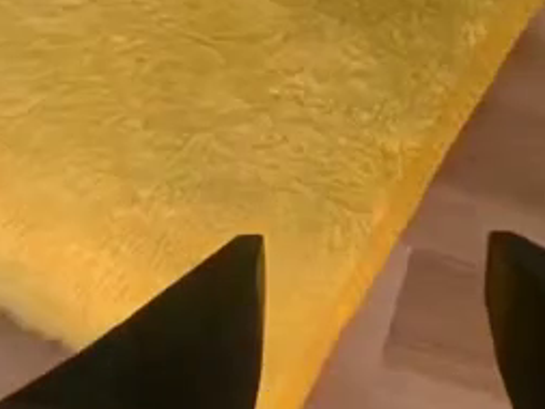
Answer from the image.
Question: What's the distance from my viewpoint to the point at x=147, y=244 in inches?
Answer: Around 6.8 inches.

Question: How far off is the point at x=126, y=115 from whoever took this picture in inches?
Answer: Around 6.4 inches.

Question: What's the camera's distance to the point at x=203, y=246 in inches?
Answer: Around 6.7 inches.

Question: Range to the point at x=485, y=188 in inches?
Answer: Around 5.8 inches.

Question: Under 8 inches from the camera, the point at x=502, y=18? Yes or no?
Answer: Yes.

